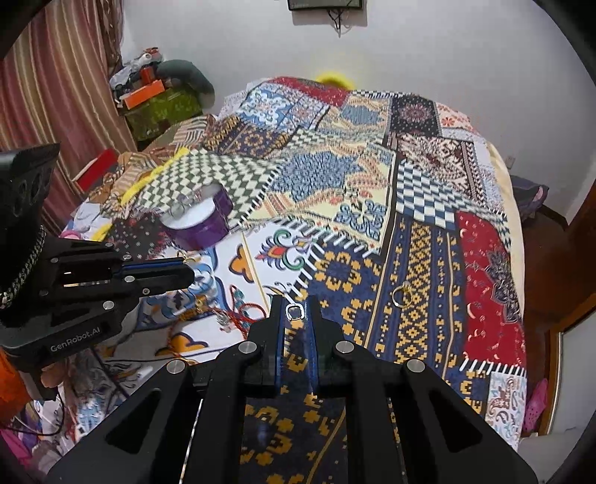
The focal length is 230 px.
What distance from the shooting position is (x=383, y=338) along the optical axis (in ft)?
0.501

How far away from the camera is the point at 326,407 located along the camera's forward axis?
11.0cm

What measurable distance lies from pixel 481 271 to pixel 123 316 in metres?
0.304

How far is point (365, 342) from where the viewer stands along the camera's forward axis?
5.94 inches

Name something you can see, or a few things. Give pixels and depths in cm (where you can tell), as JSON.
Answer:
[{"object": "small silver ring", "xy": [295, 312]}, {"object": "cluttered green box", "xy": [160, 108], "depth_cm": 115.4}]

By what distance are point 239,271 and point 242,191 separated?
0.165 metres

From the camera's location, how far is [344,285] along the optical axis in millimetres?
185

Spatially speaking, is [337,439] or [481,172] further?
[481,172]

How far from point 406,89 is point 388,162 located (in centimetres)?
107.4

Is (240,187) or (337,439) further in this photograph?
(240,187)

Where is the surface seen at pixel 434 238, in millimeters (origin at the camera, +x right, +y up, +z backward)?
(163, 9, -224)

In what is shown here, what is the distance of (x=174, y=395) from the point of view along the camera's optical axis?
2.04 inches

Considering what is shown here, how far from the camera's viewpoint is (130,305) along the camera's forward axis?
10.7 centimetres

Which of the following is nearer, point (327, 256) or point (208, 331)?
point (208, 331)

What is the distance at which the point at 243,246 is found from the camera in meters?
0.214

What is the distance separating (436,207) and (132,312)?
35.9 centimetres

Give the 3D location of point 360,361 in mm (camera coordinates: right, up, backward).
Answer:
(24, -39, -69)

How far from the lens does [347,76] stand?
1.025 metres
